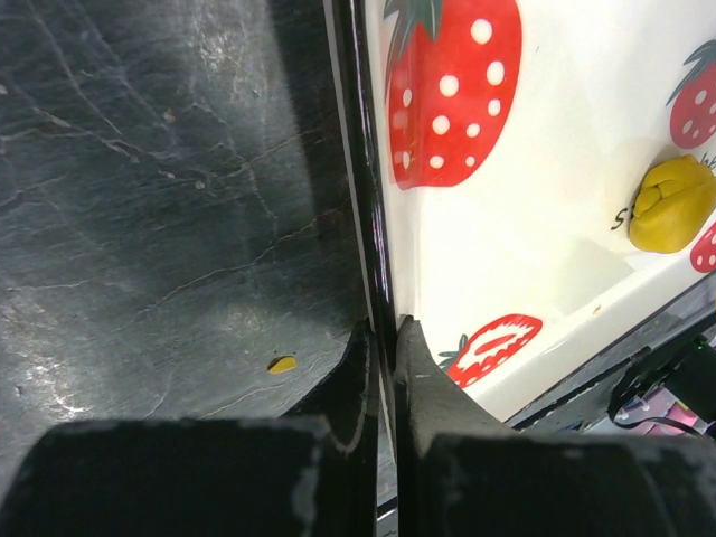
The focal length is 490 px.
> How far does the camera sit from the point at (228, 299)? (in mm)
118
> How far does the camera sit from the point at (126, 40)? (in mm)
75
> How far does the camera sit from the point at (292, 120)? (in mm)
97
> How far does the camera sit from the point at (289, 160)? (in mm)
102
